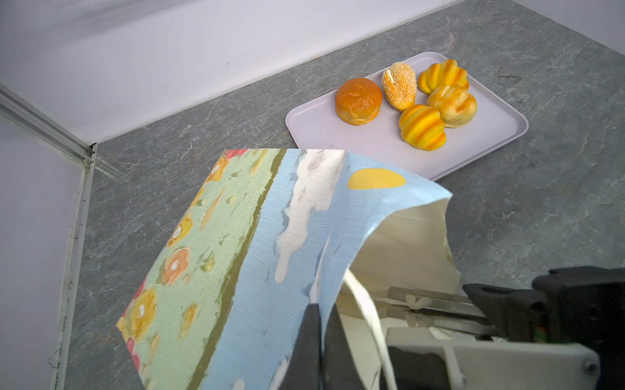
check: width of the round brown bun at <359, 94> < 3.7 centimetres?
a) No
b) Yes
a
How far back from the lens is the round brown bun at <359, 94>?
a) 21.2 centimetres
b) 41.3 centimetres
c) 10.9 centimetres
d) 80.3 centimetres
b
